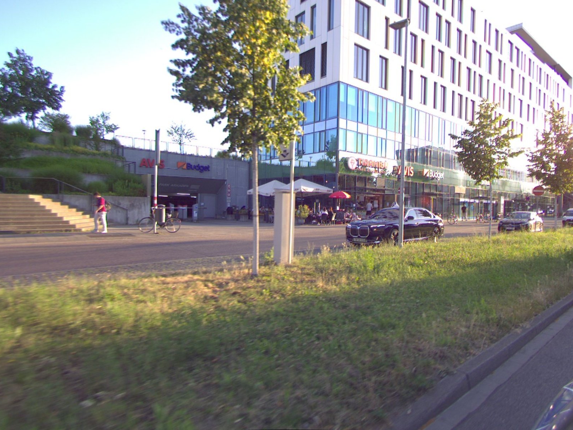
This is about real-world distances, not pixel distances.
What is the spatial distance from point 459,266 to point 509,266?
0.96m

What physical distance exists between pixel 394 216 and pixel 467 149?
3.91m

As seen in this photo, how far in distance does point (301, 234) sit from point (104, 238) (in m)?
8.67

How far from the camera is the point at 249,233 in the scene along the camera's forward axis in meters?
17.0

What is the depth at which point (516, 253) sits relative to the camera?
9612 millimetres

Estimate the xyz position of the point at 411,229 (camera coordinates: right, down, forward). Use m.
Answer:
(4.80, 0.55, 13.61)

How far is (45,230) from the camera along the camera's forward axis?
14572 mm

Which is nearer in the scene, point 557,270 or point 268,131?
point 268,131

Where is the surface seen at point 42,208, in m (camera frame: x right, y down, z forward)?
(-10.94, -0.31, 16.06)

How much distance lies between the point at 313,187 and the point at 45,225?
16727mm

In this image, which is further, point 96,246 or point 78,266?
point 96,246

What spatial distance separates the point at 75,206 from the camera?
19.3 m

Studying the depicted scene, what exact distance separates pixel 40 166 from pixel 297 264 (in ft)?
71.5

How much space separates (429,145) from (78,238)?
32.9 metres

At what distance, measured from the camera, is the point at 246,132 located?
288 inches

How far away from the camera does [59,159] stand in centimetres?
2302

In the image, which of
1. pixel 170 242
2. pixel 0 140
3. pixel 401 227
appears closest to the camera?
pixel 401 227

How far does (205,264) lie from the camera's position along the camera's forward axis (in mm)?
8356

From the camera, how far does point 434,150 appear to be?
3690cm

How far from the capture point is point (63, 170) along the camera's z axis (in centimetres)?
1975

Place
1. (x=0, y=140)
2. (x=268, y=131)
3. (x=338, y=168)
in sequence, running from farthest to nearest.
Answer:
(x=338, y=168) → (x=0, y=140) → (x=268, y=131)

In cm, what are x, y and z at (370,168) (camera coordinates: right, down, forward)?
(711, -376, 2995)

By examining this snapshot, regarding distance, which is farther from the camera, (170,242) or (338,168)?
(338,168)
